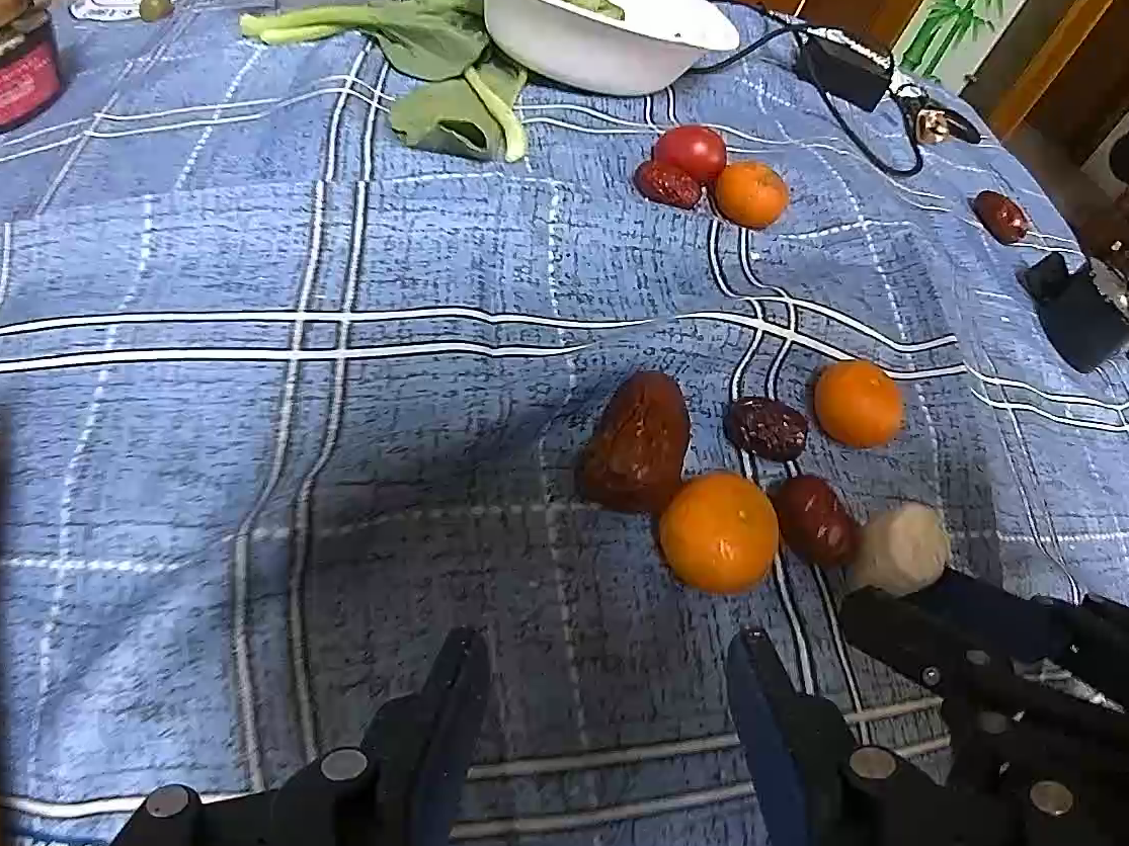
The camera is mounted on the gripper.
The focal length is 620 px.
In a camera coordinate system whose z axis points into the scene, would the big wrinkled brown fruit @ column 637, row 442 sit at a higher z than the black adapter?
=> No.
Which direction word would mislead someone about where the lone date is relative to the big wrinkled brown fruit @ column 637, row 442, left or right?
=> Left.
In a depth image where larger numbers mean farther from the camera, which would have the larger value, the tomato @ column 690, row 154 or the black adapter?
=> The black adapter.
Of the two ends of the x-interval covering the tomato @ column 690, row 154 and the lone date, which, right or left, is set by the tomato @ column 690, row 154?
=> Left.
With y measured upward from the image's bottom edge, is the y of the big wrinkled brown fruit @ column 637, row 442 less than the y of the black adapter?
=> Yes.
